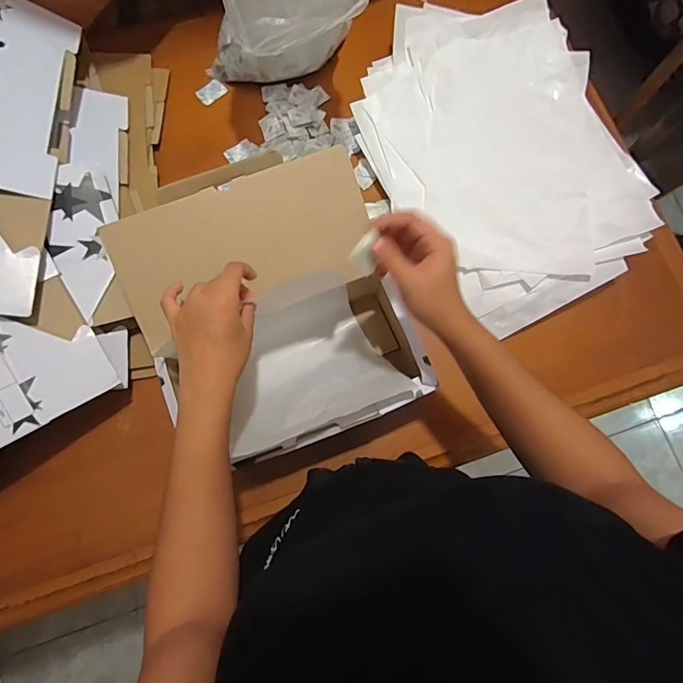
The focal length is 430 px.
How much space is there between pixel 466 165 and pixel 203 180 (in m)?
0.358

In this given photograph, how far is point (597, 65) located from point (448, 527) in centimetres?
188.8

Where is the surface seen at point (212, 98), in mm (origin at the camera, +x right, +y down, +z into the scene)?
(-197, -369, 639)

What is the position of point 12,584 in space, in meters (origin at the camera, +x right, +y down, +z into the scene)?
(-0.414, 0.305, 0.526)

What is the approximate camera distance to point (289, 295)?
486mm

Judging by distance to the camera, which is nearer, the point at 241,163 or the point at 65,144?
the point at 241,163

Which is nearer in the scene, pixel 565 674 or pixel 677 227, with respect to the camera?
pixel 565 674

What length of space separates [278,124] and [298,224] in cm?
24.8

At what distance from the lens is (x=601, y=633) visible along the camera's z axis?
400mm

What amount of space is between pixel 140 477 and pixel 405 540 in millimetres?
347

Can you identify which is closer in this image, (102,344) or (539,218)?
(102,344)

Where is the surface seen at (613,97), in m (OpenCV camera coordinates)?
(0.964, -0.871, 1.571)

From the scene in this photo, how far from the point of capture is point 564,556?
423 mm

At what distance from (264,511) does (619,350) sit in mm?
519

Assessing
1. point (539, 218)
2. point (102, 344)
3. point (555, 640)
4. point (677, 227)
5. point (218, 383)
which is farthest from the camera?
point (677, 227)

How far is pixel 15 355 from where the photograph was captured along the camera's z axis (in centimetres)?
46.1

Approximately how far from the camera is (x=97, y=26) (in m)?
0.694

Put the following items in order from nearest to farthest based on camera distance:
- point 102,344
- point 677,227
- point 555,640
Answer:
point 555,640 → point 102,344 → point 677,227

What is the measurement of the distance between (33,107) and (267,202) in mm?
325

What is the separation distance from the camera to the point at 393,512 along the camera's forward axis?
47.9 centimetres

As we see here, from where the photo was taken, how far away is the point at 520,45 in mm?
626

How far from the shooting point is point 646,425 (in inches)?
53.92

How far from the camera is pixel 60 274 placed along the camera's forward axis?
1.612 feet
